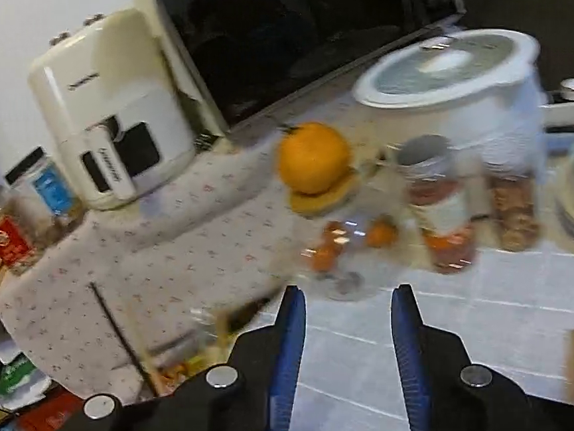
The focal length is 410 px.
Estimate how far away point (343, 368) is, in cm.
39.2
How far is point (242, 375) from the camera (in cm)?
7.7
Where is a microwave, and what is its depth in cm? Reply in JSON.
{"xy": [302, 6], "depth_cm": 54.4}
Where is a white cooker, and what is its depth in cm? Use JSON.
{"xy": [455, 92], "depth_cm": 39.1}
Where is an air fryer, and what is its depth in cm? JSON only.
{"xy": [113, 125], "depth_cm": 54.0}
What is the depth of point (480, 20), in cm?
80.7
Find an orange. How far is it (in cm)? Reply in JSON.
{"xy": [312, 157], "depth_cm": 40.8}
